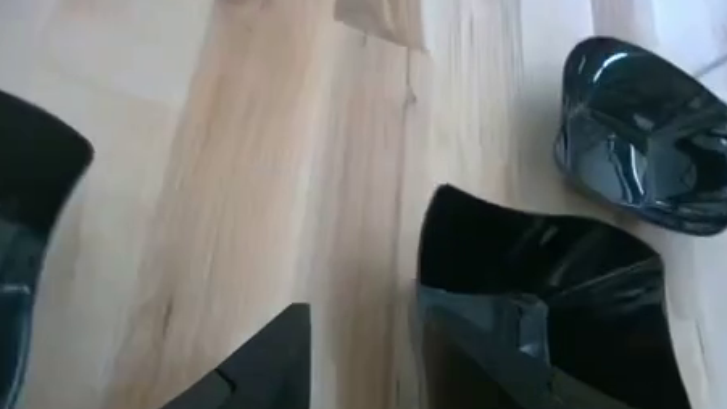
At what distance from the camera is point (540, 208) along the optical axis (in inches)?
7.68

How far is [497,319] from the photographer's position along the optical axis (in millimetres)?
161

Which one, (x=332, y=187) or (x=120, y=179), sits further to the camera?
(x=332, y=187)

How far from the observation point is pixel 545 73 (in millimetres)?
222

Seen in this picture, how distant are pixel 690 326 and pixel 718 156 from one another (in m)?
0.07

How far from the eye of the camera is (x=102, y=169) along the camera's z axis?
0.13m

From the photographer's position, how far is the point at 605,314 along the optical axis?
0.539ft

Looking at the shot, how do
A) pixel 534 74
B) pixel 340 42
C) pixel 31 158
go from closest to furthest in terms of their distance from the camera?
pixel 31 158, pixel 340 42, pixel 534 74

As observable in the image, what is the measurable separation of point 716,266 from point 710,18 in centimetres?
14.9

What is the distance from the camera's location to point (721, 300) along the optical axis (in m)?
0.22

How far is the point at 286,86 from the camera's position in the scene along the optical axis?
0.17 metres

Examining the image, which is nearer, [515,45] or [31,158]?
[31,158]

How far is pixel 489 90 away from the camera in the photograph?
0.667 ft

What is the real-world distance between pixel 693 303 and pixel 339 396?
0.512ft

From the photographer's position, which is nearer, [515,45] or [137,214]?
[137,214]

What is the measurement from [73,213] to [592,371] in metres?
0.15

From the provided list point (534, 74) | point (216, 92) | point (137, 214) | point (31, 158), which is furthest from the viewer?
point (534, 74)

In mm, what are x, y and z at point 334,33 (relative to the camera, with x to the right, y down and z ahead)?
(-10, -57, 180)

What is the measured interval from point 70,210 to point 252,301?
0.170ft

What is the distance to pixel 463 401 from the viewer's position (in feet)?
0.28

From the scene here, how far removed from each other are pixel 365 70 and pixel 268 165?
0.05 metres

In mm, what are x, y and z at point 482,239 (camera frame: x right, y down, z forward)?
(34, 10, 156)

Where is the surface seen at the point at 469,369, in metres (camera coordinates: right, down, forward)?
(0.016, 0.026, 0.081)
